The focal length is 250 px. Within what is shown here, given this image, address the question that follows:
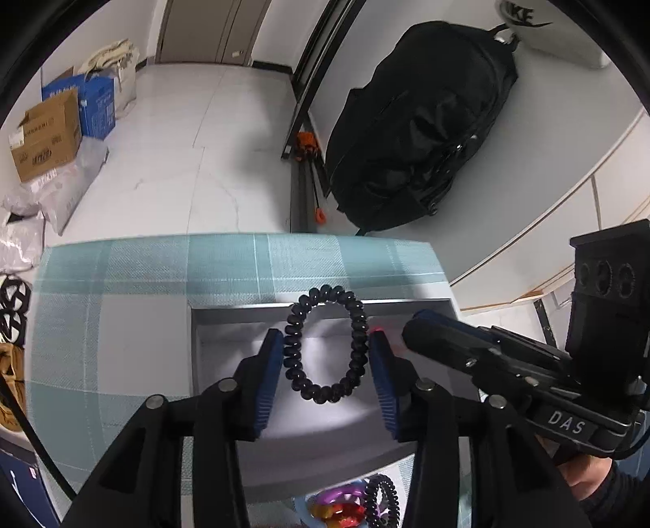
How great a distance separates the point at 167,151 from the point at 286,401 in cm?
104.1

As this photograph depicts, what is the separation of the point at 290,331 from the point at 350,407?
0.091m

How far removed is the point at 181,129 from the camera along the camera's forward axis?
854 millimetres

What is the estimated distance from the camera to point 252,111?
111.4 cm

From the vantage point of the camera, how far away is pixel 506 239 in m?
0.323

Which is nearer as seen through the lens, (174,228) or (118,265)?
(118,265)

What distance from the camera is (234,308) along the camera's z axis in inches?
4.69

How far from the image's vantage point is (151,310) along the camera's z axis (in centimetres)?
15.1

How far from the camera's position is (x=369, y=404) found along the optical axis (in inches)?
6.92

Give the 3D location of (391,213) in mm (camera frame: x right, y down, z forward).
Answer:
(122, -115, 434)

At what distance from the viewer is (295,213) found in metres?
0.824

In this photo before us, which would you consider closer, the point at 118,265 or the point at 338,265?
the point at 118,265

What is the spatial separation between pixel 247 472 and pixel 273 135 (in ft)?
4.103

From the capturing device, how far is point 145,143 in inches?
29.14

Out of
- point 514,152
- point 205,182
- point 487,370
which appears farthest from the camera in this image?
point 205,182

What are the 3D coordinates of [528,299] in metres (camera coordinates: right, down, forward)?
(1.263, 0.141, 1.164)

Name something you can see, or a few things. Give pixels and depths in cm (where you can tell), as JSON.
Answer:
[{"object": "black bag", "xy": [423, 122], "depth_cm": 29.0}, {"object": "open grey box", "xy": [195, 349]}, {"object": "black spiral hair tie", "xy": [325, 345]}, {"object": "teal checked tablecloth", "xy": [122, 284], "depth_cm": 14.8}]

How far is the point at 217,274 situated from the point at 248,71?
215.5 centimetres
